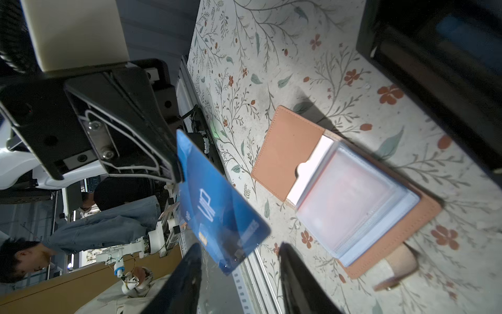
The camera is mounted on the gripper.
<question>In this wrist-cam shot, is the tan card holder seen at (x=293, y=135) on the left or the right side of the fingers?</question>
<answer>I'm going with right.</answer>
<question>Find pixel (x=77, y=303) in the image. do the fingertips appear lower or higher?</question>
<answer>The fingertips are higher in the image.</answer>
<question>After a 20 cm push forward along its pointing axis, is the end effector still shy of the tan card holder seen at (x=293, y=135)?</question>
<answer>No</answer>
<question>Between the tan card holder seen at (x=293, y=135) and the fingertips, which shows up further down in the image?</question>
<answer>In the image, the fingertips appear further down.</answer>
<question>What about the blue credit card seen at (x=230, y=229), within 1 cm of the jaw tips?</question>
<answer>No</answer>
